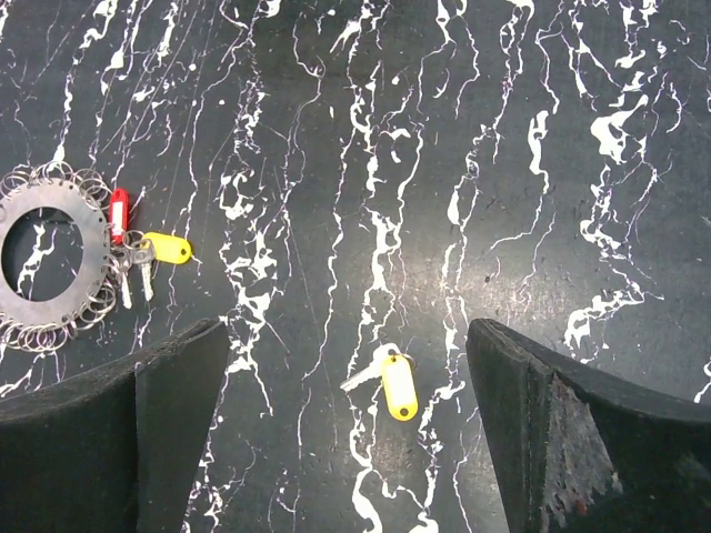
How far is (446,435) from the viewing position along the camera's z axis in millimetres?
319

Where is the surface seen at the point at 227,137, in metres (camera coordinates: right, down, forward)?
(-0.114, -0.118, 0.383)

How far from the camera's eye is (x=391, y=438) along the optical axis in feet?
1.066

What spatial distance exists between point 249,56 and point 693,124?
365 millimetres

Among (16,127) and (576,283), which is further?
(16,127)

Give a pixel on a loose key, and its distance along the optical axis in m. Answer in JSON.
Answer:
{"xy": [398, 386], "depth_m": 0.327}

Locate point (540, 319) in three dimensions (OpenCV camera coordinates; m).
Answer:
(0.136, 0.036, 0.320)

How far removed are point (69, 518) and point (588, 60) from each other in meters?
0.412

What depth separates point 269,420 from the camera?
0.341 metres

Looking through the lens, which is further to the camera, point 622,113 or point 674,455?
point 622,113

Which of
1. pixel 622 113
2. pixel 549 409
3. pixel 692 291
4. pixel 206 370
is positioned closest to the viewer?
pixel 549 409

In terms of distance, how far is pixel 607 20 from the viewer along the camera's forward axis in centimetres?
34.5

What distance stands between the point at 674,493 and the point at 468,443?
27.3 cm

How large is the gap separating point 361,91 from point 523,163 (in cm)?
14.7

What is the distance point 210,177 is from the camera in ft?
1.247

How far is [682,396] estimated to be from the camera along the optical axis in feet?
0.979

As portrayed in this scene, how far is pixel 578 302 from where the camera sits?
1.043ft

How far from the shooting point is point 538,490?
98mm
